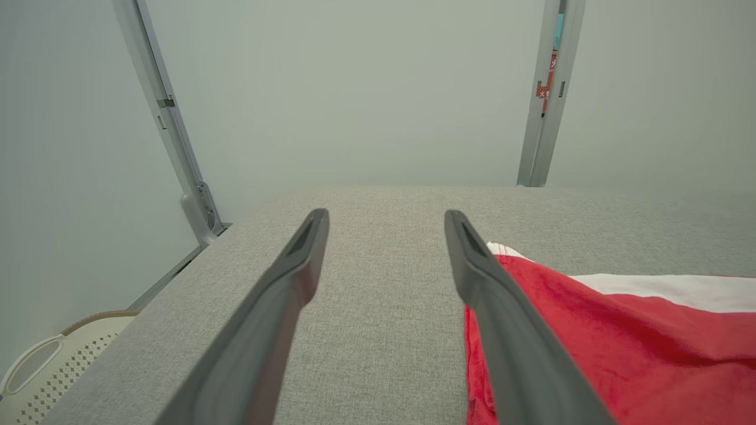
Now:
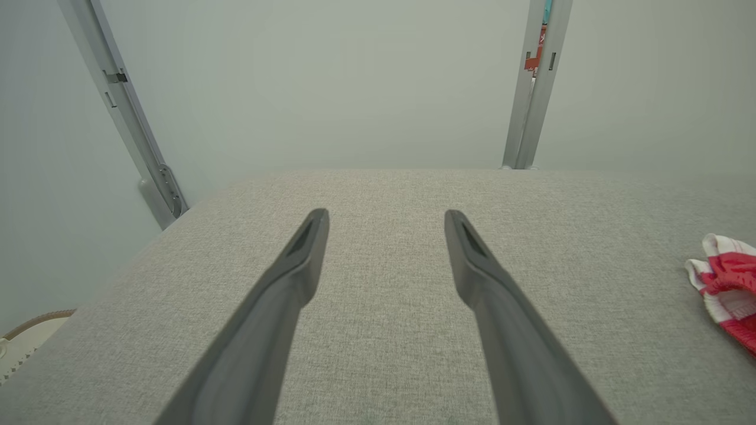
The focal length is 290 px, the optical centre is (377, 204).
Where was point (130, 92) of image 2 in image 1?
[176, 116]
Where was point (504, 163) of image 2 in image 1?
[518, 182]
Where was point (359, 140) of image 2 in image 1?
[382, 160]
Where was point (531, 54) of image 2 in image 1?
[542, 83]
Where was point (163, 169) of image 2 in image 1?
[200, 185]
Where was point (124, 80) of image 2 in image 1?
[171, 105]
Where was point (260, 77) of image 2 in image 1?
[294, 104]
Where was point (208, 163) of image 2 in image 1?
[242, 180]
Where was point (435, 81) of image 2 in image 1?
[453, 107]
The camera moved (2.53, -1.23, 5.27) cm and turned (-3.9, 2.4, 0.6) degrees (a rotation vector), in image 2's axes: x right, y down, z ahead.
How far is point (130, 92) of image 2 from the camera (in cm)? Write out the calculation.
Match in image 1: (176, 116)
Lens distortion: too large to triangulate
Depth by eye ~ 72.5 cm
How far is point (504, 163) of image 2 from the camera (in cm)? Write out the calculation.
Match in image 1: (518, 182)
Lens distortion: small
Without the rotation = (518, 182) rotated by (3.9, -2.4, -0.6) degrees = (504, 161)
Parallax in y = 161 - 163 = -2 px, too small to triangulate
Depth by eye ~ 73.0 cm
